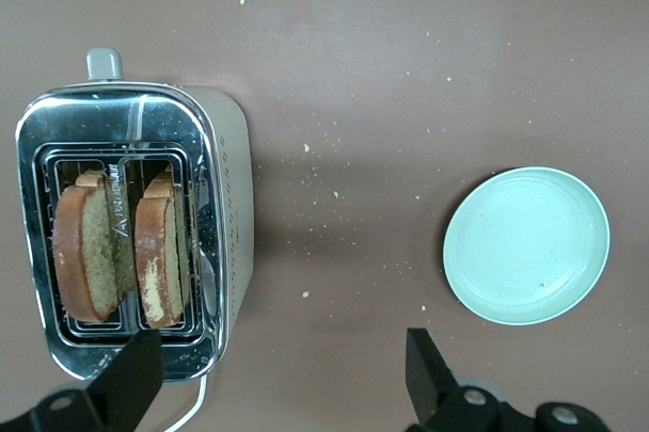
I need the approach-axis distance from the fingertips to the blue plate near (x=527, y=239). Roughly is fine.
0.34 m
From the fingertips, how would one move along the gripper's axes to arrive at the toaster near (x=129, y=130)? Roughly is fine.
left: 0.12 m, up: 0.09 m and forward: 0.14 m
How far away along the pointing direction is the slice near (x=81, y=234) from the gripper fingertips? Roughly is fine.
0.11 m
Identify whether the end effector should move up or down in the wrist image to point at the slice near (x=81, y=234).
up
In which direction and by how much should the end effector translate sideways to align with the blue plate near (x=527, y=239)? Roughly is fine.
right: 0.28 m
